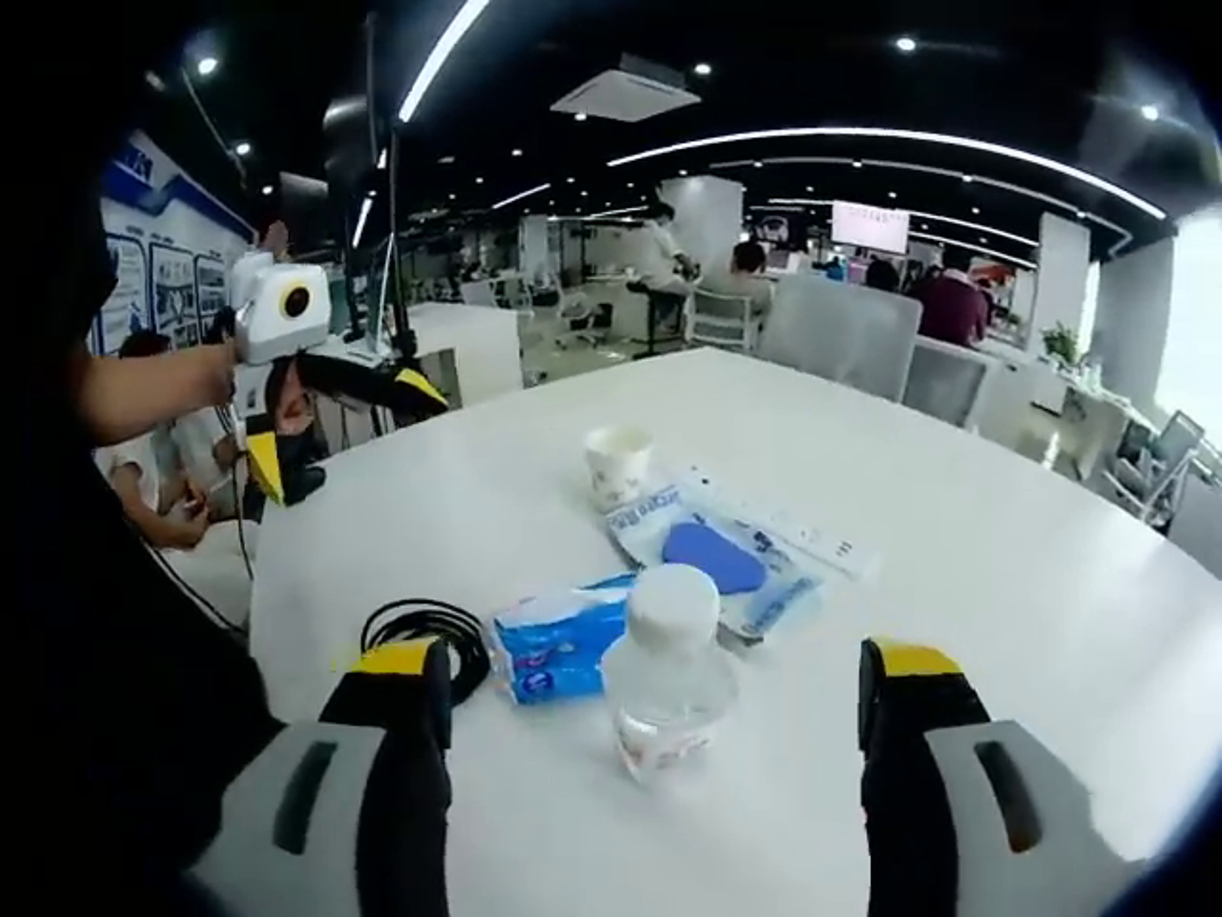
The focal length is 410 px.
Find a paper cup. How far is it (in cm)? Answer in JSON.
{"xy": [617, 453], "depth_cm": 42.6}
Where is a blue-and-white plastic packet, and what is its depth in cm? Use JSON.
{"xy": [548, 640], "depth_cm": 27.8}
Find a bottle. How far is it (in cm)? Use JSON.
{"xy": [669, 677], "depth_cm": 14.0}
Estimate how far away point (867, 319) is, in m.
0.97
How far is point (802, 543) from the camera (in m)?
0.42
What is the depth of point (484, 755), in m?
0.22
